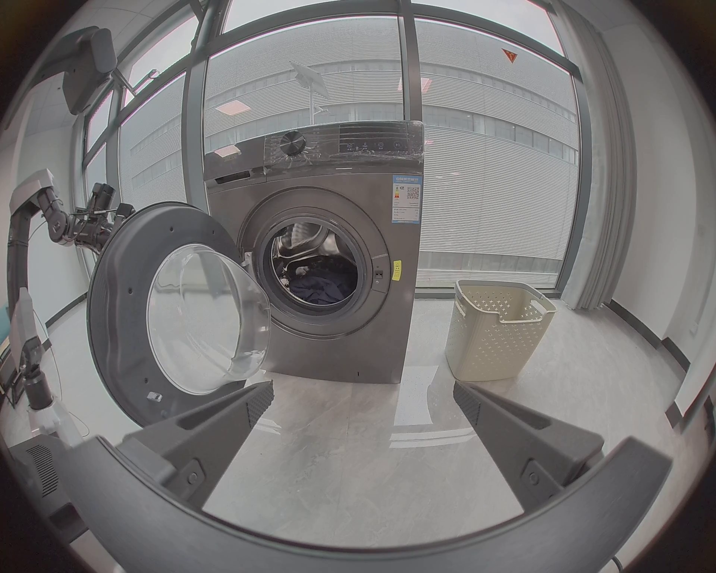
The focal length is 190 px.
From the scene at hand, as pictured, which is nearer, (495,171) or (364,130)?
(364,130)

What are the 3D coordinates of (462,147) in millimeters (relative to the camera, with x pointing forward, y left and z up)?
(894, -602, 802)

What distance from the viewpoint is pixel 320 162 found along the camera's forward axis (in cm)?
38.9

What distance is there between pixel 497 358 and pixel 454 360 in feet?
0.565

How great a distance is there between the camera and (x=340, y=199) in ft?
1.426

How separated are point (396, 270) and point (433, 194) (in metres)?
0.821

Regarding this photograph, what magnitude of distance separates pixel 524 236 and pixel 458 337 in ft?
3.432

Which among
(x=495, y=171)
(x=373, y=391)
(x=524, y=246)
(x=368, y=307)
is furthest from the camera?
(x=524, y=246)

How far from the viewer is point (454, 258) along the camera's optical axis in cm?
123.2

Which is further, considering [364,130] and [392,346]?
[392,346]

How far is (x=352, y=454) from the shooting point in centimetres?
47.1

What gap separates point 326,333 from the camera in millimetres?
614

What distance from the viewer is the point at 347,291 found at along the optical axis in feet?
2.122

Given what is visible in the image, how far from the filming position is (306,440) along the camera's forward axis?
509mm

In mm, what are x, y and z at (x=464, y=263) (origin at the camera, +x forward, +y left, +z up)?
(1242, -733, 154)

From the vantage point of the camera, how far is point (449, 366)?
2.500 ft

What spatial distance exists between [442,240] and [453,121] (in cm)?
73.0
